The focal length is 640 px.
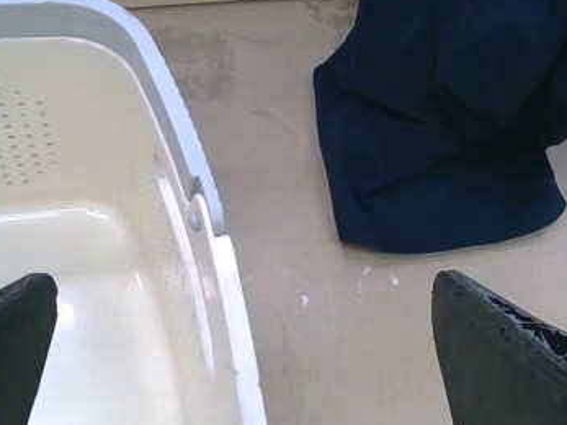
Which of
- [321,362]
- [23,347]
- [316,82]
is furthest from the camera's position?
[316,82]

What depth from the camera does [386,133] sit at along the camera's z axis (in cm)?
51.1

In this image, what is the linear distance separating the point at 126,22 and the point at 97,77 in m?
0.045

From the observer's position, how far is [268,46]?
56.4 cm

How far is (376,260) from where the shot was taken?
0.487 meters

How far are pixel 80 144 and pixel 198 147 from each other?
143mm

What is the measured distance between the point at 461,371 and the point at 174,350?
312mm

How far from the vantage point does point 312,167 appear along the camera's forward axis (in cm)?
51.4

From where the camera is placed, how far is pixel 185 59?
541 mm

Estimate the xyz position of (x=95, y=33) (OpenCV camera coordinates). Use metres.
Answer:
(-0.092, -0.088, 0.306)

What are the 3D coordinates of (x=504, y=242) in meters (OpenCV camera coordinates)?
(0.178, 0.024, 0.515)

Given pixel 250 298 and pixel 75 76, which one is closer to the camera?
pixel 75 76

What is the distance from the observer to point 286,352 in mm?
443

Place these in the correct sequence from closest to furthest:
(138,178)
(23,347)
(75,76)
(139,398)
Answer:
(23,347), (75,76), (138,178), (139,398)

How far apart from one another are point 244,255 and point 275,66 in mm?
183

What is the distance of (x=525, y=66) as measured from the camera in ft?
1.376

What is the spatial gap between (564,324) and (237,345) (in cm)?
34.6

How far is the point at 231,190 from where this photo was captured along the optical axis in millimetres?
492

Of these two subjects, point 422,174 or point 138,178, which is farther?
point 422,174

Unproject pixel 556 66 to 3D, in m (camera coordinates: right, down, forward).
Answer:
(0.183, -0.098, 0.421)

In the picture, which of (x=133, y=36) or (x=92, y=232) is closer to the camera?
(x=133, y=36)

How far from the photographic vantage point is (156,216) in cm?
35.9

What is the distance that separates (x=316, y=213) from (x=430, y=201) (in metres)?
0.092
